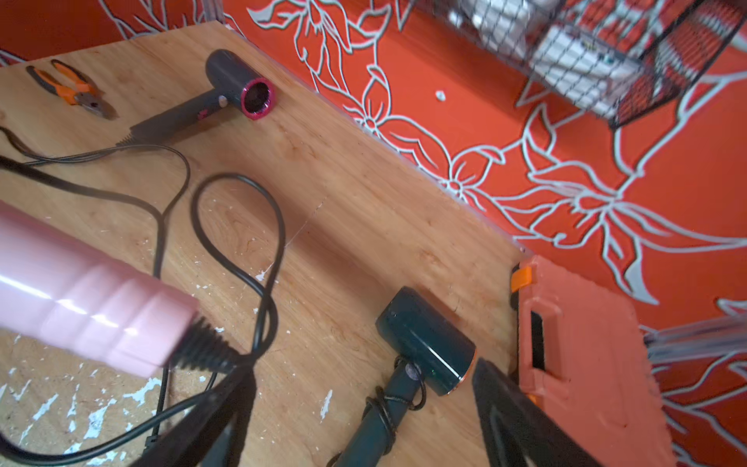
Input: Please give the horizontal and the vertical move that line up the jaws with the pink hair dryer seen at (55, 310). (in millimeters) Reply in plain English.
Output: Aligning the claw with the pink hair dryer in the gripper's own frame takes 114 mm to the left and 20 mm up.
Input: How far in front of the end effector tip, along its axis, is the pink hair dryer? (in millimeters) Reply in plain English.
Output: To be level with the pink hair dryer, the gripper must still advance 9 mm.
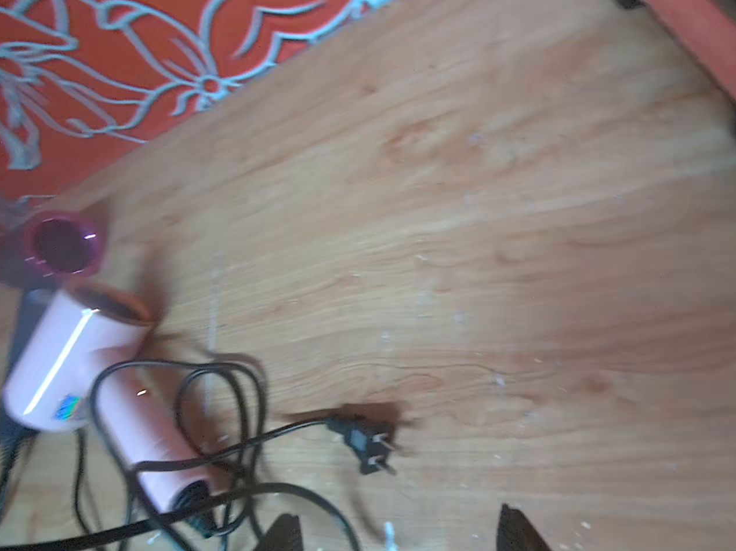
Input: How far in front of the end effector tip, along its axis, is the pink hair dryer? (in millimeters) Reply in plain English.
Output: To be level with the pink hair dryer, the gripper must still advance 222 mm.
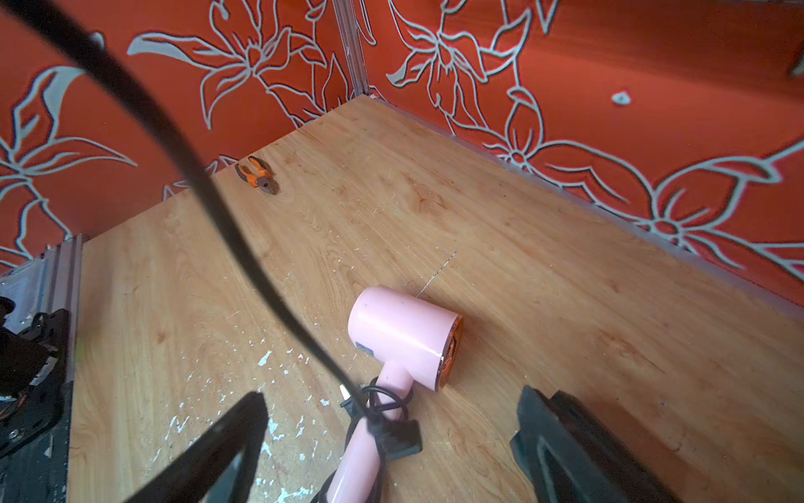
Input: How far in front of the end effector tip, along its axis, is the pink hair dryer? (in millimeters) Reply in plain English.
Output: To be level with the pink hair dryer, the gripper must still advance 154 mm.
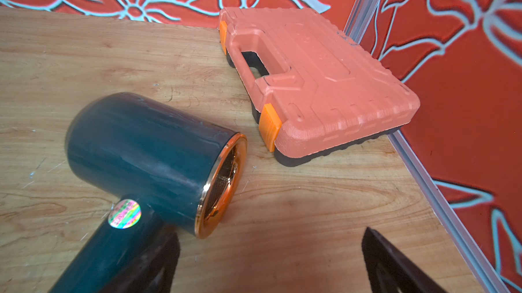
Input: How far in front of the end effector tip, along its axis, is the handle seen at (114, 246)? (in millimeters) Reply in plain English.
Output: To be level with the handle seen at (114, 246), the gripper must still advance 7 mm.
